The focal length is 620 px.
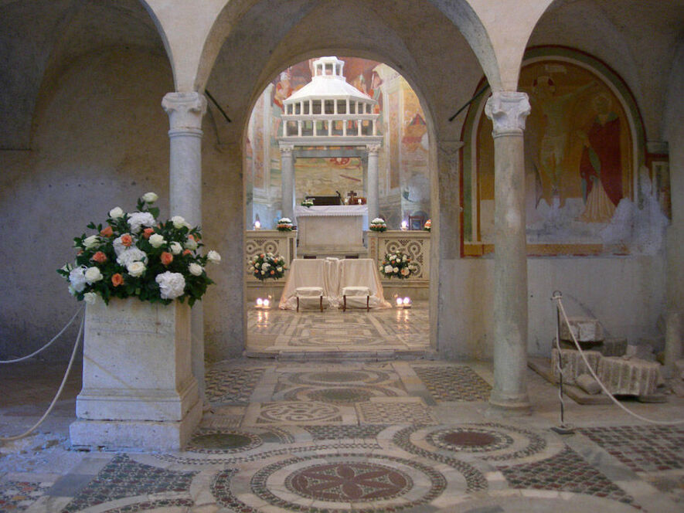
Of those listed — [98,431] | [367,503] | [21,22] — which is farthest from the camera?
[21,22]

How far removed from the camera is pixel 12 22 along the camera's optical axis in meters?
8.18

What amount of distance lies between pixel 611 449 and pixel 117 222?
4638 millimetres

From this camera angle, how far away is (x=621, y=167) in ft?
31.0

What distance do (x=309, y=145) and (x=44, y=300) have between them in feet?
53.1

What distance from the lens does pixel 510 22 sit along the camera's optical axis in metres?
6.30

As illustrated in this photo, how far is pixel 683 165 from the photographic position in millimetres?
8977

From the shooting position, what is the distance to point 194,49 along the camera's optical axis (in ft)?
20.1

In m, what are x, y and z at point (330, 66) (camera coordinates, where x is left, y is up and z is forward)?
(0.50, 8.20, 27.00)

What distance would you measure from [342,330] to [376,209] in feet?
39.3

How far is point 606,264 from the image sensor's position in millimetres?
9320

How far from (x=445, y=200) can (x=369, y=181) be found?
46.9 feet

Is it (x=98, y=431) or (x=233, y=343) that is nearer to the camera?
(x=98, y=431)

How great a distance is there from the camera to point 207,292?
9359 millimetres

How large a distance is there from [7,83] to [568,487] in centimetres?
876

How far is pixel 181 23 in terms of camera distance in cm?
611

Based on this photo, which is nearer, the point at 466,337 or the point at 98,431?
the point at 98,431

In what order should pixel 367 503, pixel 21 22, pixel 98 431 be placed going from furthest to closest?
pixel 21 22 → pixel 98 431 → pixel 367 503

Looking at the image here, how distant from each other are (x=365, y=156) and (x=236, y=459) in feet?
67.0

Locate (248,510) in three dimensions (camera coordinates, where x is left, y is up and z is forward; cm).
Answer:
(59, -161, 397)

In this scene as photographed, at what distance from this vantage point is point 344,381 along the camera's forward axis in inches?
313

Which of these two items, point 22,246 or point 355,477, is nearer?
point 355,477

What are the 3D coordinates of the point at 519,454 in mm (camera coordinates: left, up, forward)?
(-1431, -1596, 5031)
